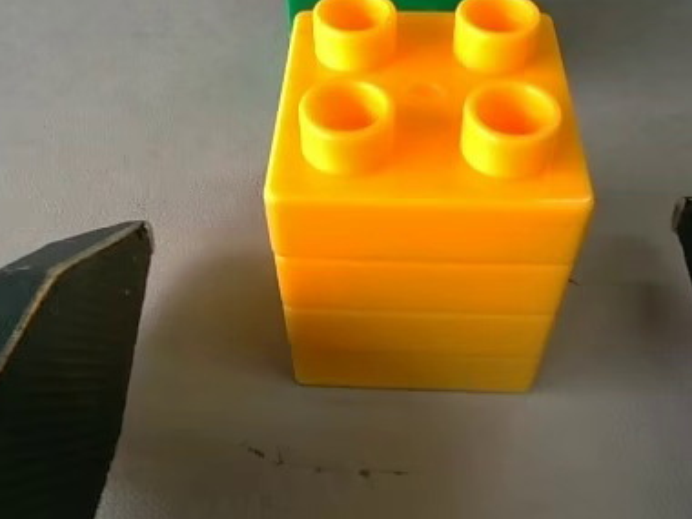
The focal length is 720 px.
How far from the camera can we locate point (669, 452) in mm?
91

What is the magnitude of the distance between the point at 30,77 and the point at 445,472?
0.106 meters

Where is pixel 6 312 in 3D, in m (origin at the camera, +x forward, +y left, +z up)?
(0.067, 0.032, -0.005)

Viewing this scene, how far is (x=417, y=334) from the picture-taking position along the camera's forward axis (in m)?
0.086

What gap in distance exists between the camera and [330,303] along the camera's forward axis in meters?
0.084

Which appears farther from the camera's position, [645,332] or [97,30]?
[97,30]

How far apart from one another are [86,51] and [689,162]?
114 millimetres

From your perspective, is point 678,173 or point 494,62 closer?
point 494,62

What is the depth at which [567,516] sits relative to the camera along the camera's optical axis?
0.087 metres

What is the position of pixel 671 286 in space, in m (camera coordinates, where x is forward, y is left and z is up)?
(0.103, -0.047, -0.004)

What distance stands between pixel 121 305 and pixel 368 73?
39 mm

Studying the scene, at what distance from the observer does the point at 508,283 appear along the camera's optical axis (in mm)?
82

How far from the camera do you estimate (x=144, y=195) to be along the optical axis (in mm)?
119

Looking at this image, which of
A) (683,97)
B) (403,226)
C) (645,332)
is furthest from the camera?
(683,97)

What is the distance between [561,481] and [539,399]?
0.035 ft

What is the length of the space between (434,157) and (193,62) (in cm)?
7.7

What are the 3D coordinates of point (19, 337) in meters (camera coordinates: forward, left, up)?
(0.065, 0.029, -0.007)

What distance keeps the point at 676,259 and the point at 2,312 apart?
90 millimetres

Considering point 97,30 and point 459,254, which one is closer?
point 459,254

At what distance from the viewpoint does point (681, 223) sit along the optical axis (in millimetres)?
91

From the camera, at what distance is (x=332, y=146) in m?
0.073

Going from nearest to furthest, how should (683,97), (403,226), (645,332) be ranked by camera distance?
(403,226) → (645,332) → (683,97)

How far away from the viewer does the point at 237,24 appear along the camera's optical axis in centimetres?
14.6
